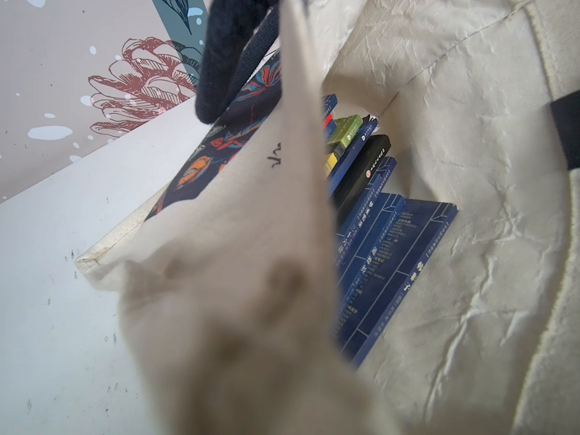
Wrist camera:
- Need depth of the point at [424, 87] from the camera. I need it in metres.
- 0.213 metres
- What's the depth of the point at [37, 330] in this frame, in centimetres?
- 27.0 centimetres
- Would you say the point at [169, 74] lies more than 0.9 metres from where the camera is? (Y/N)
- N
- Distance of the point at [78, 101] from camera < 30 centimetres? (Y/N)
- N
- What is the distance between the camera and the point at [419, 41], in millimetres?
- 200 millimetres
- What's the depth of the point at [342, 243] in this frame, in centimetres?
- 19.7 centimetres
